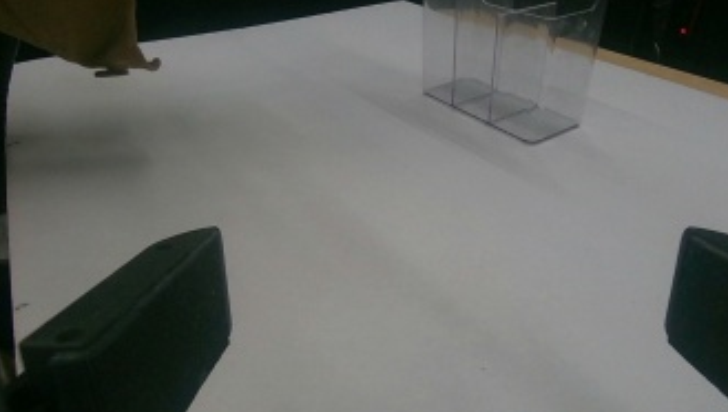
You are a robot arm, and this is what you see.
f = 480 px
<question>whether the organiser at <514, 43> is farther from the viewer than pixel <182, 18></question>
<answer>nope</answer>
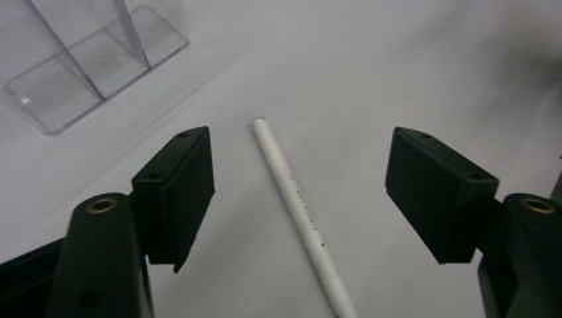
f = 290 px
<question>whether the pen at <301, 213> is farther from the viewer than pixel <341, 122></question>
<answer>nope</answer>
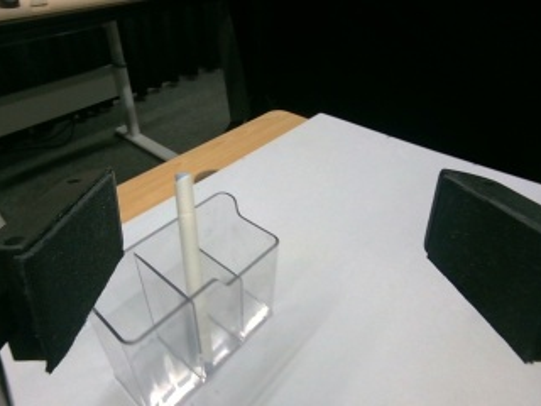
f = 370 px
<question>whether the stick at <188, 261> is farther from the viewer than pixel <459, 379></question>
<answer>nope</answer>
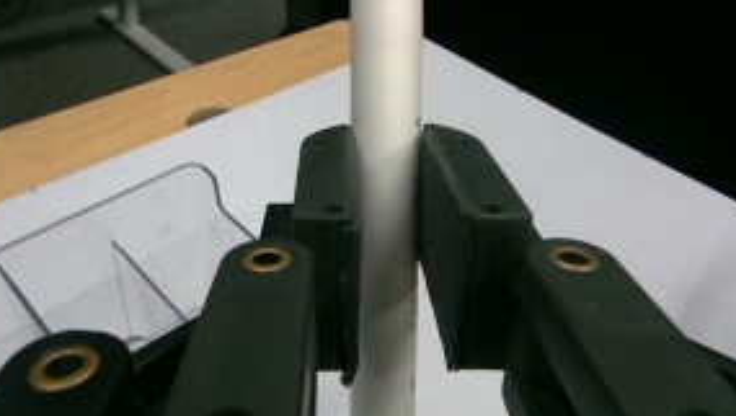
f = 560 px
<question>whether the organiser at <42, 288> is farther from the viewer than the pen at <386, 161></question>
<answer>yep</answer>
